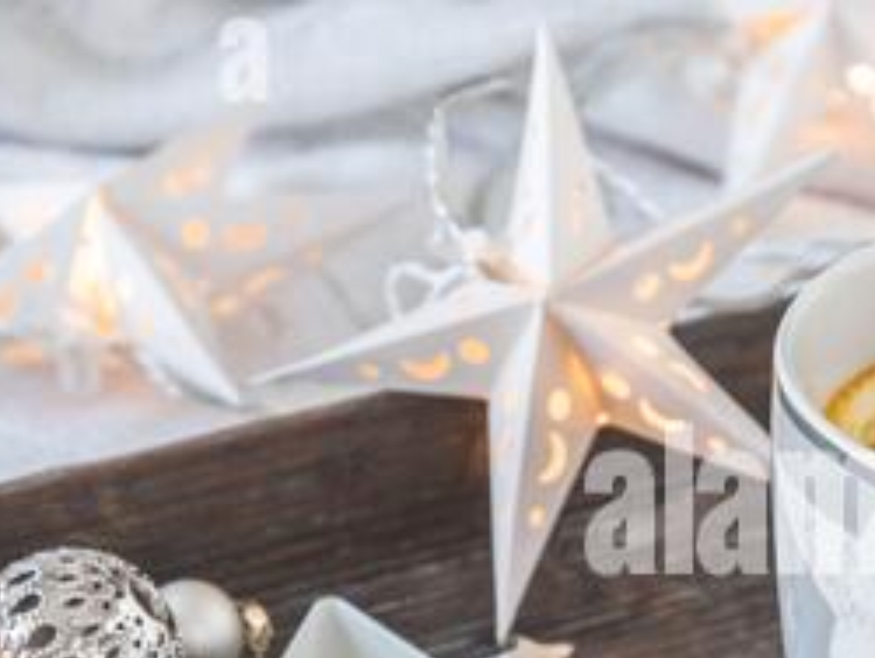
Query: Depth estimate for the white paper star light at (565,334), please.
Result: 696 mm
